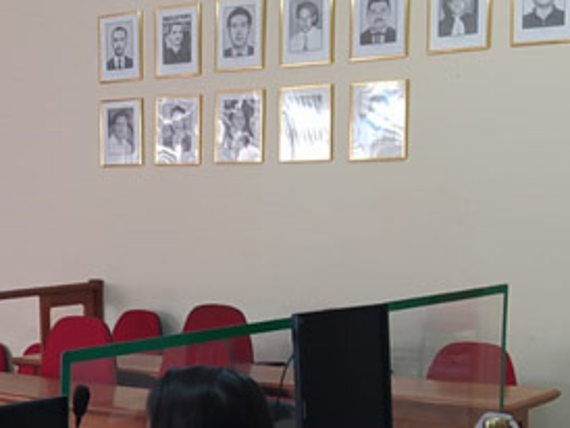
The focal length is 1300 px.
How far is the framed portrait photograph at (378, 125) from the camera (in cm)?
598.0
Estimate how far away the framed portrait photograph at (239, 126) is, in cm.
647.3
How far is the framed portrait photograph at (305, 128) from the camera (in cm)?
623.0
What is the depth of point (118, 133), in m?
6.96
